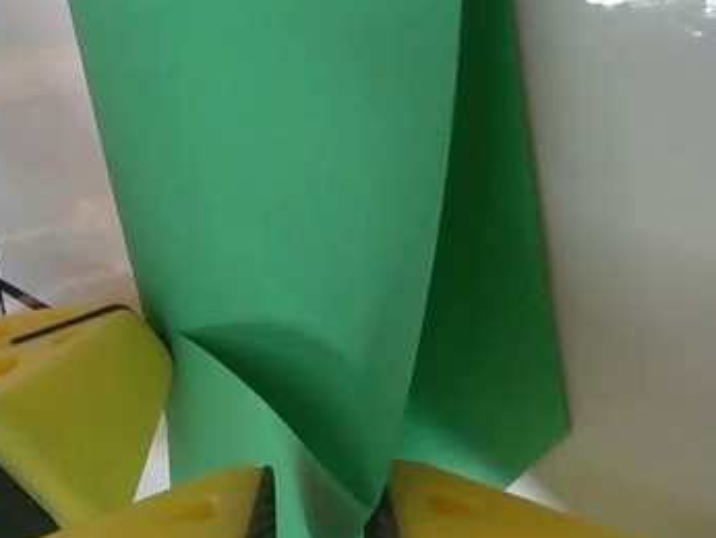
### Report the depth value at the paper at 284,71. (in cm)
Estimated at 10.1 centimeters.

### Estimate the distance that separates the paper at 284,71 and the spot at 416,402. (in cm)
Best guess: 4.5 centimeters.

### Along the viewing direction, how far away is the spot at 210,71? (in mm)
Maybe 114 millimeters.

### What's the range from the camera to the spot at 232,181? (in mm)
118 millimeters or so.

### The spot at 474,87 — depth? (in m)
The depth is 0.084 meters.

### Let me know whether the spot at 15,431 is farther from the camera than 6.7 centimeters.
Yes

